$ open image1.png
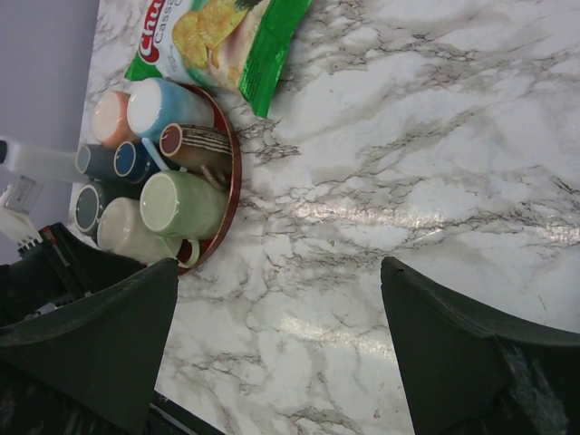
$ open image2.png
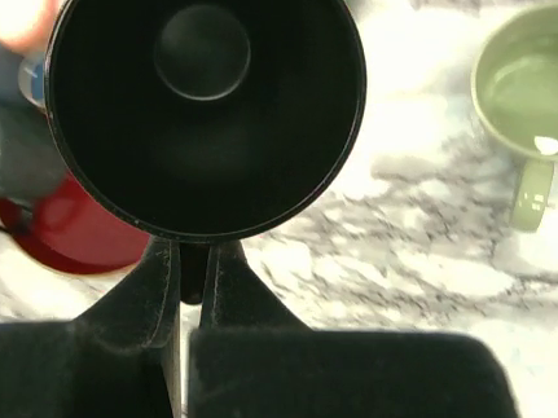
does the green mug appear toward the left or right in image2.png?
right
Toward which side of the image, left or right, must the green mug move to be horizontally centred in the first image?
right
